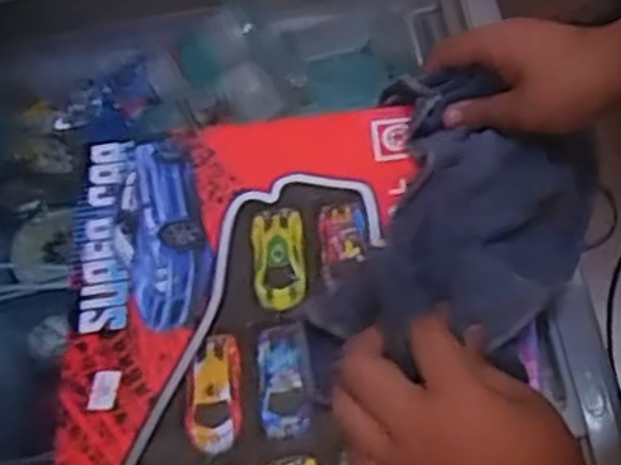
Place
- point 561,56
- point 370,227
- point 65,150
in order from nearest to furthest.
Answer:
point 561,56 < point 370,227 < point 65,150

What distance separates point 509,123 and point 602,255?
6.86 inches

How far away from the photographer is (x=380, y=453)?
0.460m

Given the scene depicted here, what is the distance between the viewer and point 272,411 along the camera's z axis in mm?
536

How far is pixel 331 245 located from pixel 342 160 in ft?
0.194

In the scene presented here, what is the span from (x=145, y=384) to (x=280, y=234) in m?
0.116

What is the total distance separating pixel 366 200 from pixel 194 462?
186 mm

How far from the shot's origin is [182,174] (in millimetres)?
609

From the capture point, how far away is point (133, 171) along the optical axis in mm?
614

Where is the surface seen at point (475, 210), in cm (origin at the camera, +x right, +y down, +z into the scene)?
(10.4, -1.4, 54.3)

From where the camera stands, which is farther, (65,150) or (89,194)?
(65,150)

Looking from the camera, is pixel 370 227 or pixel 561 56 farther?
pixel 370 227

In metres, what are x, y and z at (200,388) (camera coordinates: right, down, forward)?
(-0.056, 0.089, 0.543)

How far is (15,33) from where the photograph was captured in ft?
3.265

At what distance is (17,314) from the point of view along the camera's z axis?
1096mm

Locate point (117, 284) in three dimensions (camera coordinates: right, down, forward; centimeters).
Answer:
(-10.7, 3.0, 58.1)

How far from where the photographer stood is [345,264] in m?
0.569

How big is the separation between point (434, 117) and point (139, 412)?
252 millimetres

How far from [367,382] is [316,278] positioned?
115 mm

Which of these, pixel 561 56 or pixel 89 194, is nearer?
pixel 561 56

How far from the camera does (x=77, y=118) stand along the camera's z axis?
1016mm

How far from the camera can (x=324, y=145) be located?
60.5 centimetres

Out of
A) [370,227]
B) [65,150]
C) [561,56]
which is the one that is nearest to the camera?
[561,56]
